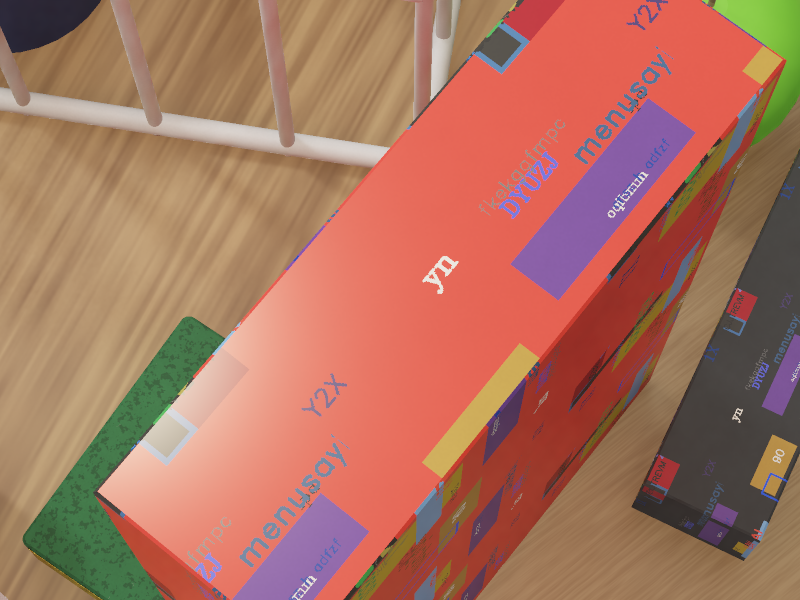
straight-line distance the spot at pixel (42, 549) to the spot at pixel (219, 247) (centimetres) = 13.6
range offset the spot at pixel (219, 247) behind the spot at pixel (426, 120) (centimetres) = 30.1
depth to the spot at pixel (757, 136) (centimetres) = 76.7
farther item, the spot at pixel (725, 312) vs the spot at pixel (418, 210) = spot at pixel (725, 312)
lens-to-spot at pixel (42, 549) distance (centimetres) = 73.4
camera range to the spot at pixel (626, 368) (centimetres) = 66.9
